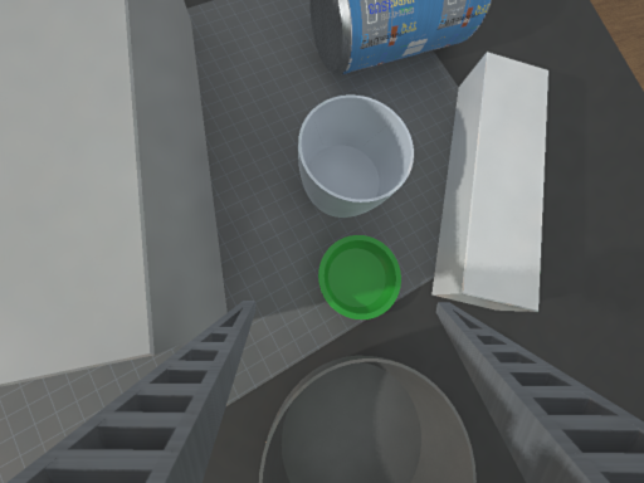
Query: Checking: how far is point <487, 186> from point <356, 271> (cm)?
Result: 10
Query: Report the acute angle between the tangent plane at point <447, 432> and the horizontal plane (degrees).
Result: 80
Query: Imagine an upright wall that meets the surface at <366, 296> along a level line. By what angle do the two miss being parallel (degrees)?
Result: 90
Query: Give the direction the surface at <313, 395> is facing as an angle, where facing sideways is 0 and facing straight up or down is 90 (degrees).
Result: 90
